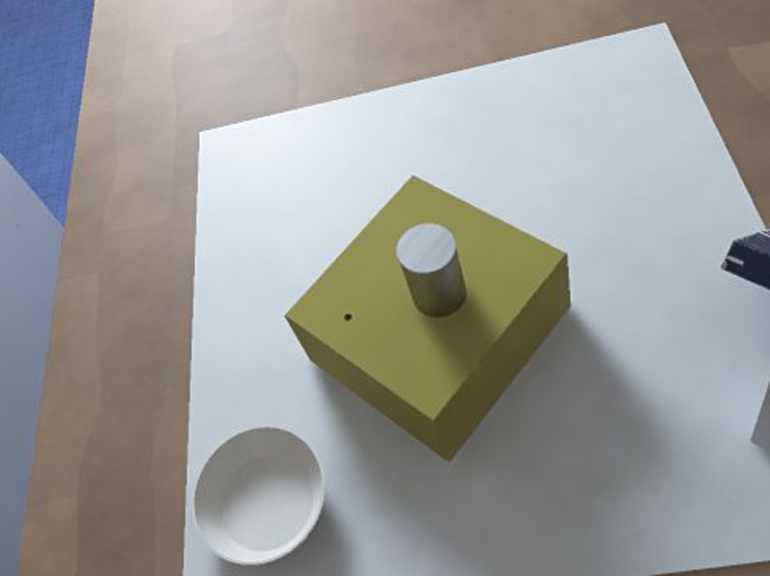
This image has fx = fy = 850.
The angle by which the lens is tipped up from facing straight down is 33°.
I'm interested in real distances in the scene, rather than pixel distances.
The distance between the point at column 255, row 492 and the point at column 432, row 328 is 5 inches.
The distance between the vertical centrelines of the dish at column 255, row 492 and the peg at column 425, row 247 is 5 inches.
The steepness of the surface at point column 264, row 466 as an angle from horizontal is 0°.
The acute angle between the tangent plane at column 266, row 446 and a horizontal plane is 52°.
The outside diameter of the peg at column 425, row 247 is 1 inch.
